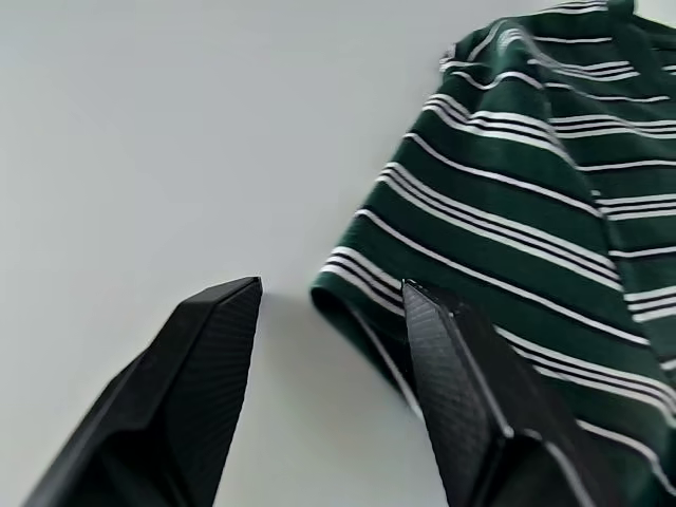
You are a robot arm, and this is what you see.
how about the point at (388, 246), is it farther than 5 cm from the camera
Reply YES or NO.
YES
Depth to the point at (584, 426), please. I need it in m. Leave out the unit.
0.091
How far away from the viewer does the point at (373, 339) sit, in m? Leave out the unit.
0.098
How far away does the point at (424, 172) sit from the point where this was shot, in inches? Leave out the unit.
4.6
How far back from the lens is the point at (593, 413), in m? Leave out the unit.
0.092
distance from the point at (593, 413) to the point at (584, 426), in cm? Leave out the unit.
0.5
